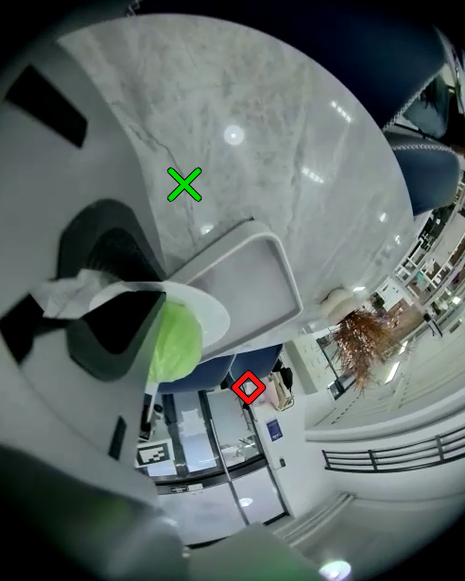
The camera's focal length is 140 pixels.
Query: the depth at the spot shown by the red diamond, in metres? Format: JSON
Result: {"answer_m": 2.674}
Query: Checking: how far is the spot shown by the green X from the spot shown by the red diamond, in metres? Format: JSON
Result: {"answer_m": 3.355}
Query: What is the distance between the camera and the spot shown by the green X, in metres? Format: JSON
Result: {"answer_m": 0.104}
